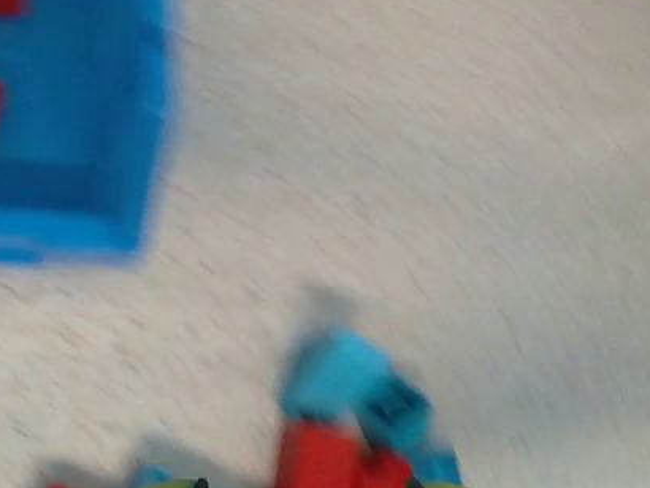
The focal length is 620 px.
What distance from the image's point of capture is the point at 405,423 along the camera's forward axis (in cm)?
32.6

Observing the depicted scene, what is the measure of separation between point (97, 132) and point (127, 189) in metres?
0.089

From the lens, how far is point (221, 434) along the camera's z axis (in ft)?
1.012

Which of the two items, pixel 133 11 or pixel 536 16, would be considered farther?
pixel 536 16

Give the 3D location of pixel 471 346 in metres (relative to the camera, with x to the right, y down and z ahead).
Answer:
(0.094, 0.066, 0.397)

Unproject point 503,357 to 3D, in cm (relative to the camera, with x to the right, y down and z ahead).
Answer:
(11.7, 7.5, 40.5)

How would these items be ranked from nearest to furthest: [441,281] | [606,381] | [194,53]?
1. [194,53]
2. [441,281]
3. [606,381]

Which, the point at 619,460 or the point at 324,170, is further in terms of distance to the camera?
the point at 619,460

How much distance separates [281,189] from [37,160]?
0.134 metres

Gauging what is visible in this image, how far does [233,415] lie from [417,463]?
10.4 centimetres

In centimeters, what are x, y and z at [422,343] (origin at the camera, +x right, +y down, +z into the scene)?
(6.0, 6.1, 38.0)

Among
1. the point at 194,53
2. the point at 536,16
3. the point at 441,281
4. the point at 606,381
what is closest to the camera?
the point at 194,53

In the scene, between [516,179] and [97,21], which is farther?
[516,179]

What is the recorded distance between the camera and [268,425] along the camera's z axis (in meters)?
0.321

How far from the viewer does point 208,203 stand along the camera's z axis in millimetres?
344

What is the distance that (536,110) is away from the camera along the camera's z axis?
1.613 feet

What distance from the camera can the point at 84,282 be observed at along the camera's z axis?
301 mm

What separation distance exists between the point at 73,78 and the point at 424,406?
10.10 inches

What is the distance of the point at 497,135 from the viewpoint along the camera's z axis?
1.521ft

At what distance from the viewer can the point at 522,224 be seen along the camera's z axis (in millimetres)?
448

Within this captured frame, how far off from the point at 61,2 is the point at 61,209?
0.389 ft

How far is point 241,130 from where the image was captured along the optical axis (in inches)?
14.46

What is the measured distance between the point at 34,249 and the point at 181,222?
3.61 inches
